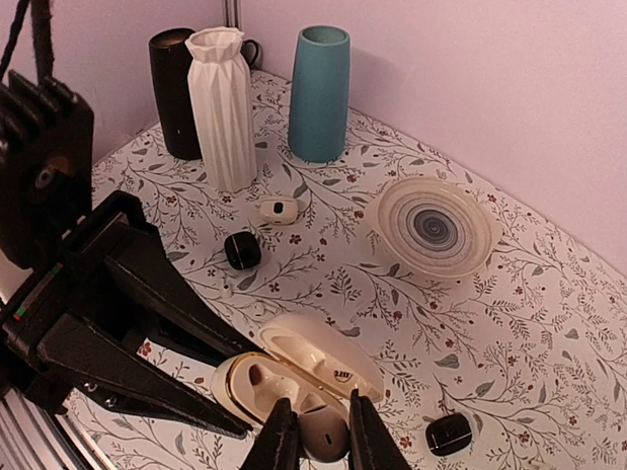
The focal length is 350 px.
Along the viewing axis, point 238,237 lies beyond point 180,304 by 12.8 inches.
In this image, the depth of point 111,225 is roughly 5.1 inches.
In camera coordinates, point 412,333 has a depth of 16.1 inches.
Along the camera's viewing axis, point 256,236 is 18.9 inches out.
